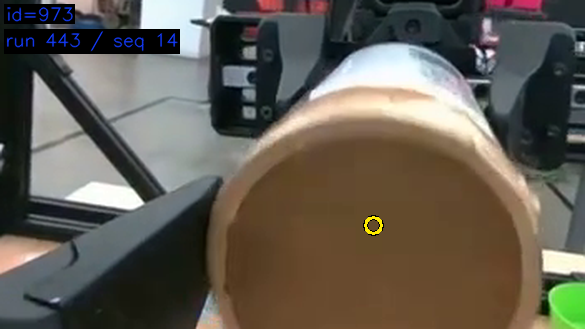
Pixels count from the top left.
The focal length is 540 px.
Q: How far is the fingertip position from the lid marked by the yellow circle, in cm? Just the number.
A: 1.7
